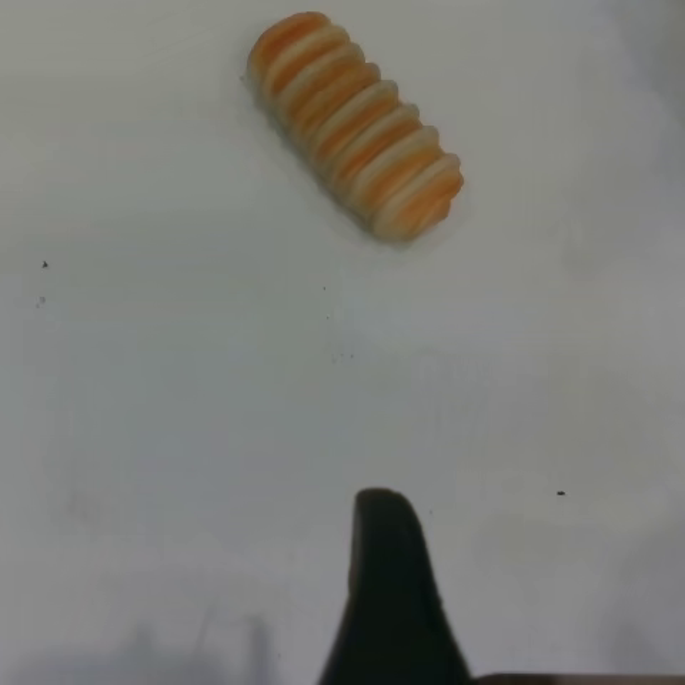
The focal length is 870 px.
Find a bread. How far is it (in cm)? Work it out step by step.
Pixel: (356, 122)
Edge pixels: (267, 29), (435, 223)
Span in the image = sqrt((435 - 267)^2 + (223 - 29)^2) = 257 px
Physical span ≈ 14.6 cm
Distance from the camera = focal length * physical span / span in the image = 870 * 14.6 / 257 = 49.4 cm
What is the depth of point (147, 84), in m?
0.514
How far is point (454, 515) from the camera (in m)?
0.446
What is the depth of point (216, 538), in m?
0.435
